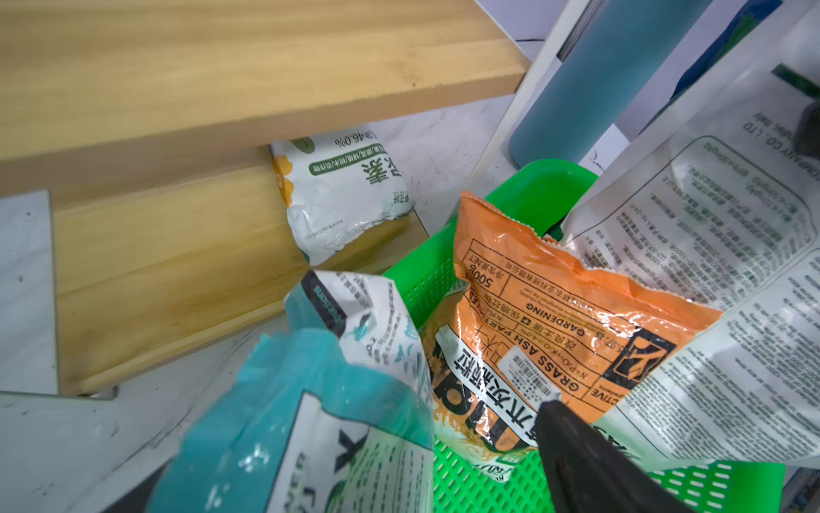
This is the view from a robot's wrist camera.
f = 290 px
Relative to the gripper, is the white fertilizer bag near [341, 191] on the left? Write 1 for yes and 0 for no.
1
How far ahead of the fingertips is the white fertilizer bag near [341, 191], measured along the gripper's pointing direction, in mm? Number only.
193
